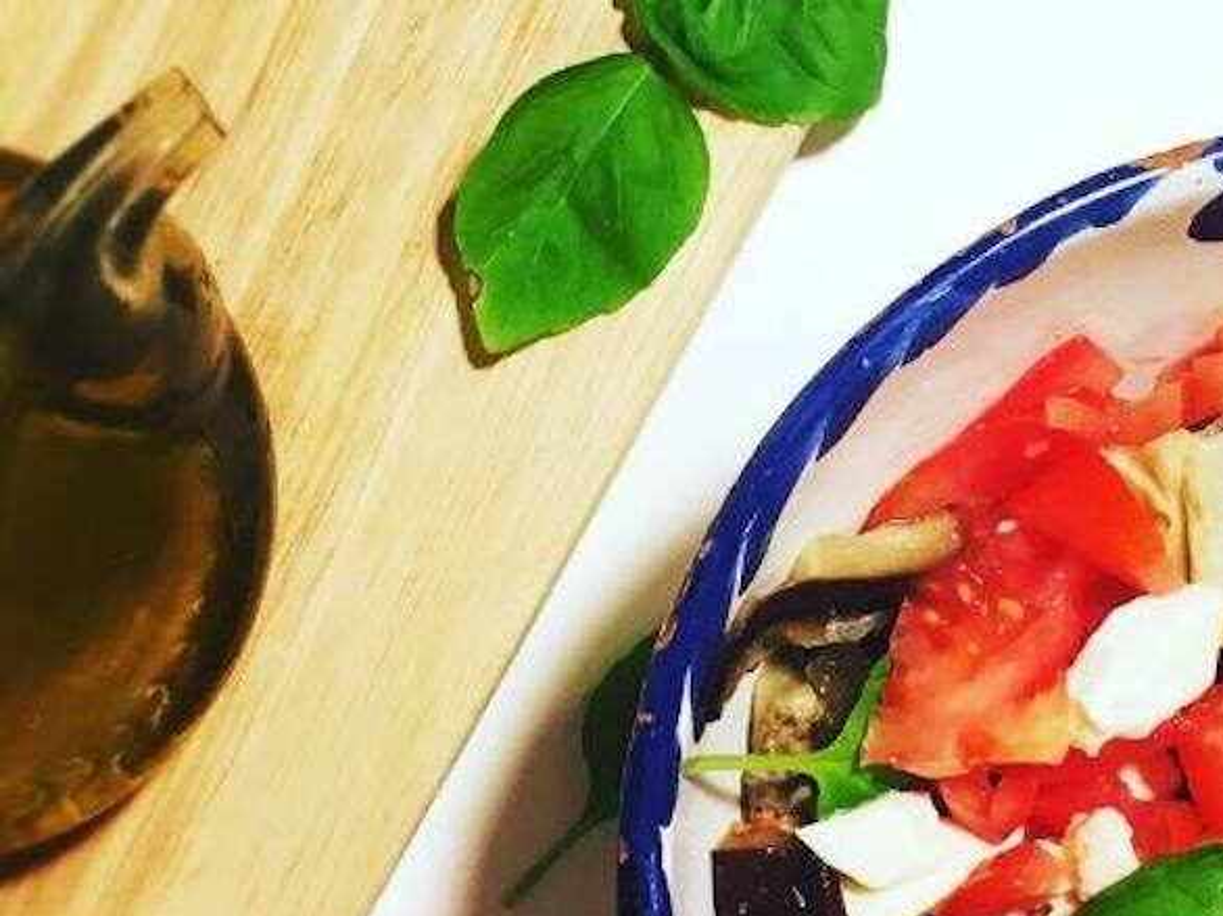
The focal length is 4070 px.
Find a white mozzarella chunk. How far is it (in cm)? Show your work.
Pixel: (890, 839)
Edges: (800, 839), (990, 846)
Span in pixels = sqrt((990 - 800)^2 + (846 - 839)^2) = 190 px
True span ≈ 2.6 cm
Distance = focal length * true span / span in pixels = 4070 * 2.6 / 190 = 55.7 cm
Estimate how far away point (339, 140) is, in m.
0.608
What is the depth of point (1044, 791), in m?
0.574
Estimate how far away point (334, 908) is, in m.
0.606
